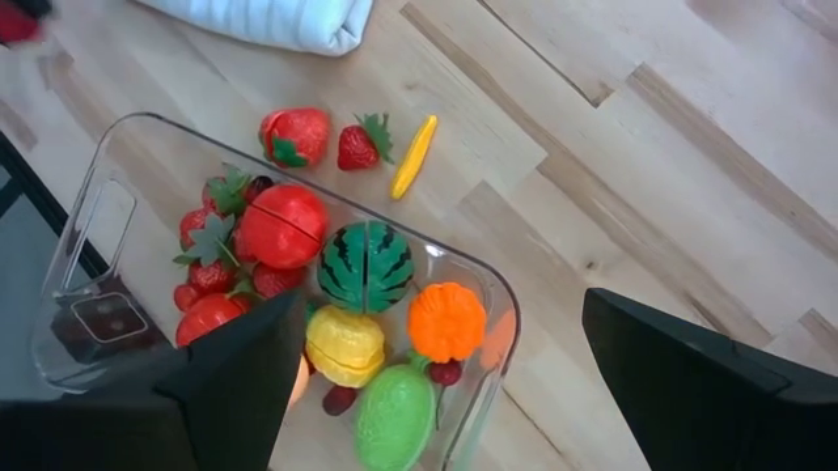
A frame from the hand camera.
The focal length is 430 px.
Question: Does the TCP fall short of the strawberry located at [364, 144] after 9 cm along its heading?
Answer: Yes

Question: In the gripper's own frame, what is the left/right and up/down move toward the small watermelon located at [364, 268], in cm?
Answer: Left by 4.3 cm, down by 5.3 cm

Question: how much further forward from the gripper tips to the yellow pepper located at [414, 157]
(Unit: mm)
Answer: 210 mm

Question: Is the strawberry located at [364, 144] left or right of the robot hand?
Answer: Left

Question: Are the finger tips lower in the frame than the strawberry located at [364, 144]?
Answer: Yes

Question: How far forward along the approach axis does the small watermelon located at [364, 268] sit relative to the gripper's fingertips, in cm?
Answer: 13.5 cm

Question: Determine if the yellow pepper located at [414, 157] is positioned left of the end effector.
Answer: Yes

